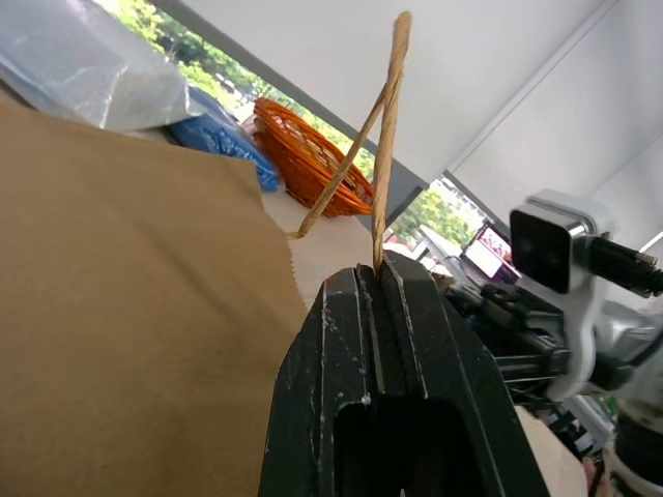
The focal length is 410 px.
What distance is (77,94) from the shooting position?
13.55 inches

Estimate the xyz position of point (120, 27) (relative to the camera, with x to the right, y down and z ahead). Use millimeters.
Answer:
(-225, -234, 429)

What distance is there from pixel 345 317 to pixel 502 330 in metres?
0.169

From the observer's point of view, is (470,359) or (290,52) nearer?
(470,359)

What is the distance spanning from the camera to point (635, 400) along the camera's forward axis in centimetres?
25.8

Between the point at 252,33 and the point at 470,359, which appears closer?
the point at 470,359

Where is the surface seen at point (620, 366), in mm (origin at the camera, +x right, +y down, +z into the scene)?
(157, 65, 220)

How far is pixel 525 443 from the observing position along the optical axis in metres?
0.054

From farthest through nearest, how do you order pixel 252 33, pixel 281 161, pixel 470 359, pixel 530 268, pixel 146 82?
1. pixel 252 33
2. pixel 281 161
3. pixel 146 82
4. pixel 530 268
5. pixel 470 359

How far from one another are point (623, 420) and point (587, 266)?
169mm

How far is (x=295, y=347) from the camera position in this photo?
0.215ft

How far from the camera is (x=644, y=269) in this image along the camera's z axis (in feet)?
0.573

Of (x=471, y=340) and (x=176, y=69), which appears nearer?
(x=471, y=340)

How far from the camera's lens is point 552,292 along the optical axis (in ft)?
0.688

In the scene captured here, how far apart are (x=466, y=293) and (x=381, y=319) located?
179 mm

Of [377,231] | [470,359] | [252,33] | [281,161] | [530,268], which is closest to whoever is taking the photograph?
[470,359]

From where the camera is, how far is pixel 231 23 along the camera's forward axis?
0.747 metres

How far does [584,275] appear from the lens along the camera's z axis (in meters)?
0.196

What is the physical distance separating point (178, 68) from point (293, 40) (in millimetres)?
443

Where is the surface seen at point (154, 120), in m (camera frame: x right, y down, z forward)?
(-0.195, -0.140, 0.447)

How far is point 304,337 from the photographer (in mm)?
66

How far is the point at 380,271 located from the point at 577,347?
17.1 cm

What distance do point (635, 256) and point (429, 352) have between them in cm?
16.7
